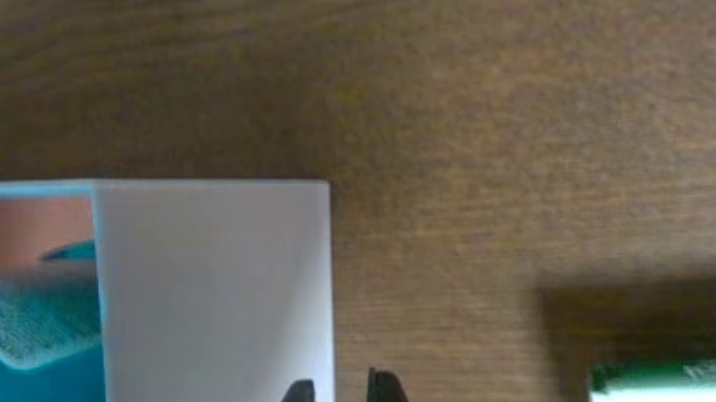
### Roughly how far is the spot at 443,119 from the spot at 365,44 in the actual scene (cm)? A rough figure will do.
about 3cm

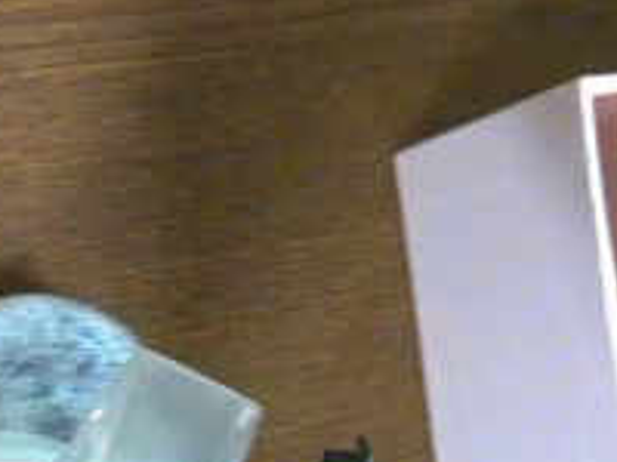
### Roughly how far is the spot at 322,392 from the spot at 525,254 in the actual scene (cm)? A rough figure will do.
about 8cm

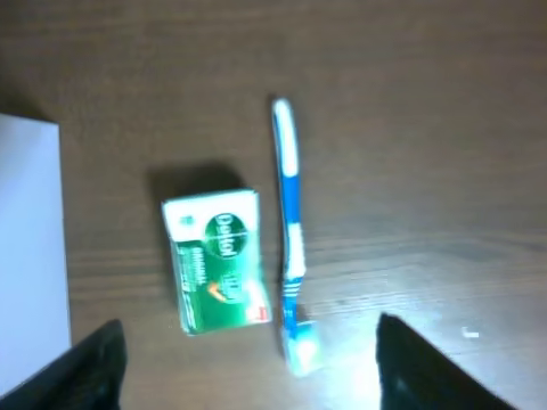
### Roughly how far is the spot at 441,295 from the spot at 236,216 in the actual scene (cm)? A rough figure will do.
about 17cm

